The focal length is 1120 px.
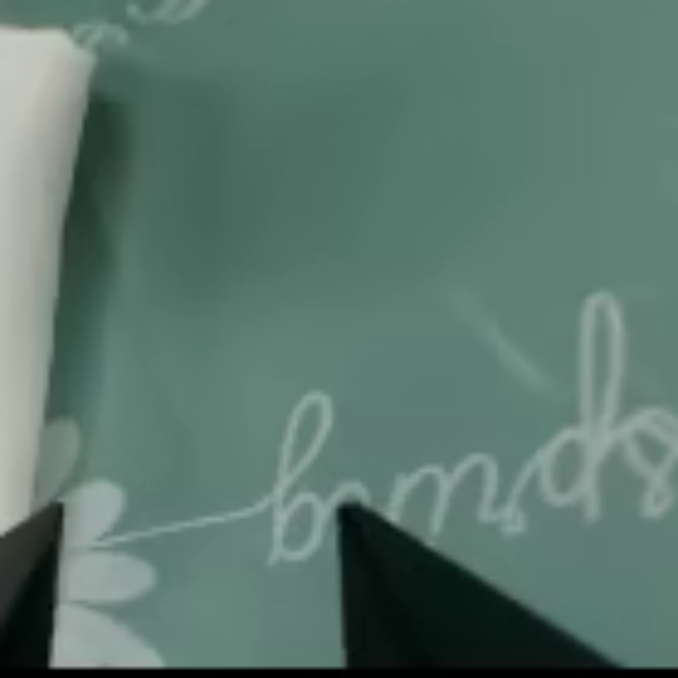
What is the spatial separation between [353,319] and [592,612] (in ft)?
0.255

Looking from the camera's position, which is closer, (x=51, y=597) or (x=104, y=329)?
(x=51, y=597)

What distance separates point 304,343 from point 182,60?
0.070 metres

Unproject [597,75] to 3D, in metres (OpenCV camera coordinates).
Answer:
(0.049, -0.050, 0.220)

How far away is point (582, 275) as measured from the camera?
0.749ft

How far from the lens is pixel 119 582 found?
288 mm

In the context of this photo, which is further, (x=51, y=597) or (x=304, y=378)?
(x=304, y=378)

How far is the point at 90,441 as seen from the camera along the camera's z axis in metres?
0.282

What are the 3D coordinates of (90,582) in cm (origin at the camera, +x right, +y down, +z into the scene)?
(-6.6, 6.5, 29.2)

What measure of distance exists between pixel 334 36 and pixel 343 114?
16mm

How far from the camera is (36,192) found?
0.866 ft

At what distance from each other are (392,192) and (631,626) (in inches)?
3.96

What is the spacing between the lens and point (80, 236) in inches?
10.63

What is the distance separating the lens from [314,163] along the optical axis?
244 mm

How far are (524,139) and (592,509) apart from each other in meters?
0.076

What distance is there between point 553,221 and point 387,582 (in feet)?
0.303

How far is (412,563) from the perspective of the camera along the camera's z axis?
0.170 meters

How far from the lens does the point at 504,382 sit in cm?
23.8

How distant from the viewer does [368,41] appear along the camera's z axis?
0.234 metres

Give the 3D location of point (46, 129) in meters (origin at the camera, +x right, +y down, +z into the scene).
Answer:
(-0.069, -0.050, 0.258)

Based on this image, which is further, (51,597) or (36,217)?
(36,217)
